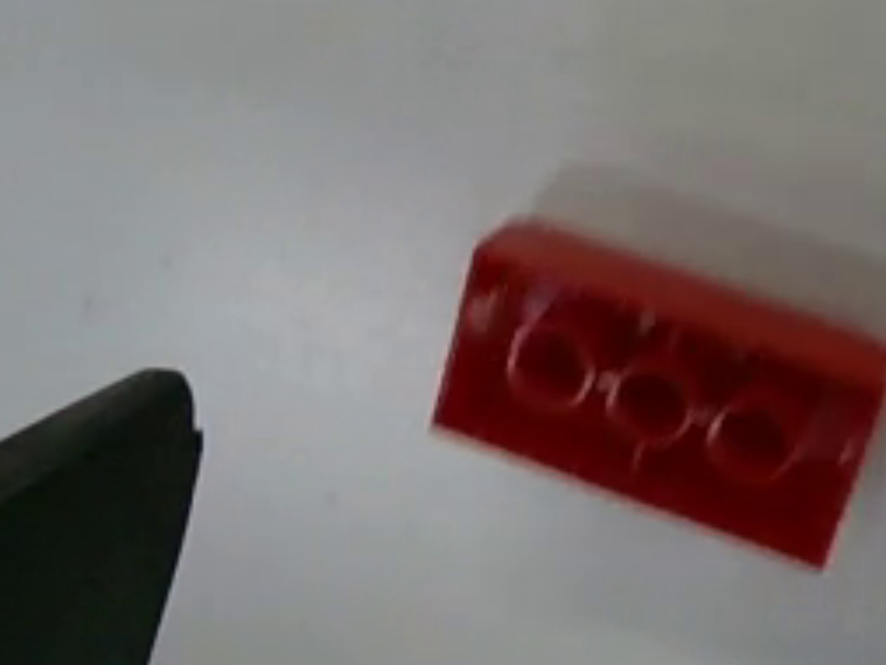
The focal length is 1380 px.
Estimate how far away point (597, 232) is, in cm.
22.1
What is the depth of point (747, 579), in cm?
22.9
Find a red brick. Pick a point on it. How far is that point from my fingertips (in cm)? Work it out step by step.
Where the fingertips would meet: at (561, 408), depth ≈ 14.9 cm
Red brick: at (667, 390), depth ≈ 20.4 cm
Ahead = object depth - fingertip depth = 20.4 - 14.9 = 5.5 cm
Right of the fingertips ≈ 1.3 cm
Down from the fingertips ≈ 0.4 cm
Distance = sqrt(ahead^2 + right^2 + down^2) = sqrt(5.5^2 + 1.3^2 + 0.4^2) = 5.7 cm
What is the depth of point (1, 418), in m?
0.260
